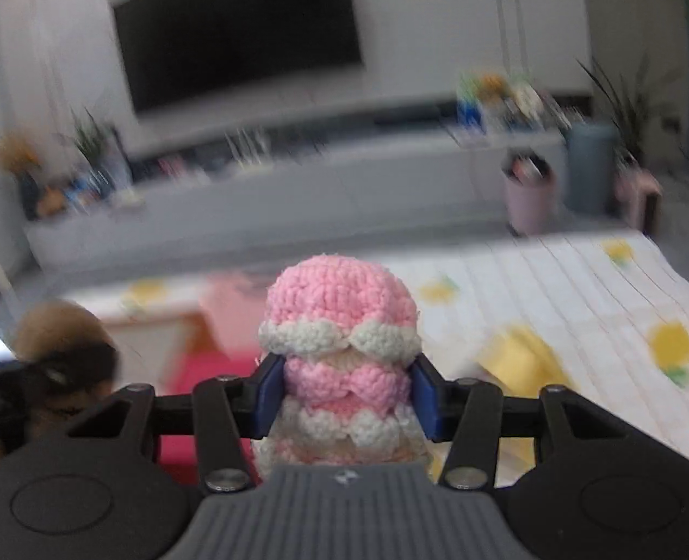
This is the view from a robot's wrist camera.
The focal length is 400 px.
What's the depth of the bench at (599, 291) in this frame?
=> around 19.7 in
Can you see whether the pink crochet toy at (341, 334) or the spot at pixel (204, 376) is farther from the camera?
=> the spot at pixel (204, 376)
Guess how far the spot at pixel (532, 251) is from the lens.
=> around 24.2 in
Find how much deeper the spot at pixel (324, 91) is than the spot at pixel (631, 411) in this image.
=> around 56.8 in
Now determine: the spot at pixel (527, 63) or the spot at pixel (184, 364), which is farther from the camera?
=> the spot at pixel (527, 63)
How much distance separates the camera from the spot at pixel (644, 394)?
=> around 13.4 in
